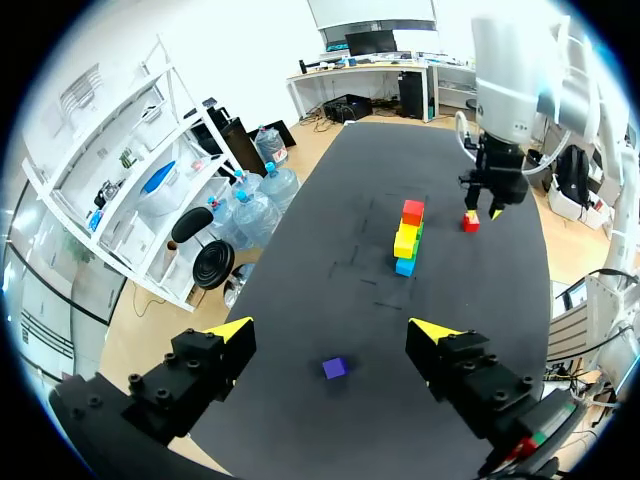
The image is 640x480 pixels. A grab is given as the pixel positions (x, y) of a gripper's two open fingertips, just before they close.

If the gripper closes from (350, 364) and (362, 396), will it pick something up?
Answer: No

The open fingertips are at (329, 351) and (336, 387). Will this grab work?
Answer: Yes

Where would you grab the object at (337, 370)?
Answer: [[322, 372], [352, 363]]

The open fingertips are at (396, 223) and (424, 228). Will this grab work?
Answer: Yes

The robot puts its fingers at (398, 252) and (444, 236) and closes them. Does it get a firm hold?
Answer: No

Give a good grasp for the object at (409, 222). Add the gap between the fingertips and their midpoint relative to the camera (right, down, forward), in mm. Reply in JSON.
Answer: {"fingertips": [[393, 223], [424, 234]], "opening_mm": 56, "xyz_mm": [130, -25, 328]}

